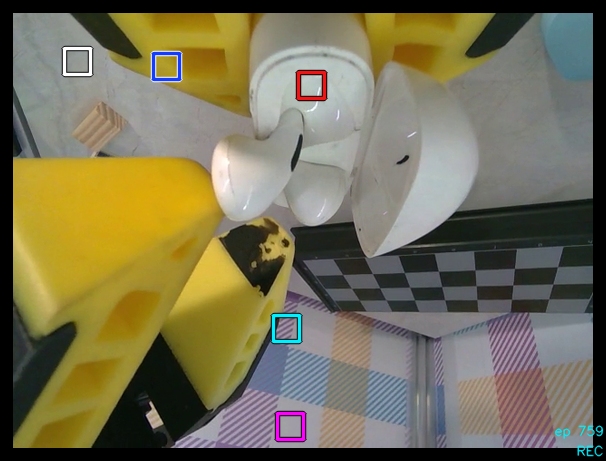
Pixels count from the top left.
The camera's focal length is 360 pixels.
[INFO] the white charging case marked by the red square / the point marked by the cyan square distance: 677 mm
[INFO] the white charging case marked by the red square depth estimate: 54 mm
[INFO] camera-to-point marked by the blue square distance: 63 mm
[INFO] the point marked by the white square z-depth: 309 mm
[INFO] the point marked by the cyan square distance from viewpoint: 693 mm
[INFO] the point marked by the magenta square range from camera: 616 mm
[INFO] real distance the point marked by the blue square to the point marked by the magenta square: 668 mm
